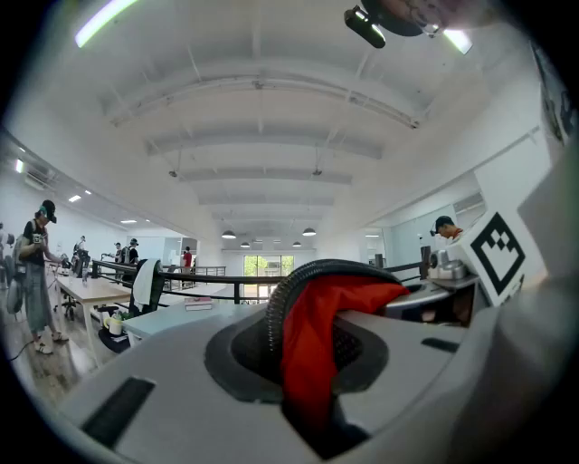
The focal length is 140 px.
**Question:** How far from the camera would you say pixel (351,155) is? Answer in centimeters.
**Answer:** 308.8

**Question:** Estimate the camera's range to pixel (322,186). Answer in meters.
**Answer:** 4.614

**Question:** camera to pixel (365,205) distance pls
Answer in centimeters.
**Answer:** 371.7

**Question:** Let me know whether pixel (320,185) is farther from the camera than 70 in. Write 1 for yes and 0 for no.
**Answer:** 1

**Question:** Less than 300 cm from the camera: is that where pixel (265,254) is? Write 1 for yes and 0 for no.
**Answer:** 0

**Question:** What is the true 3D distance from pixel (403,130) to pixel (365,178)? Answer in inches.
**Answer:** 65.2

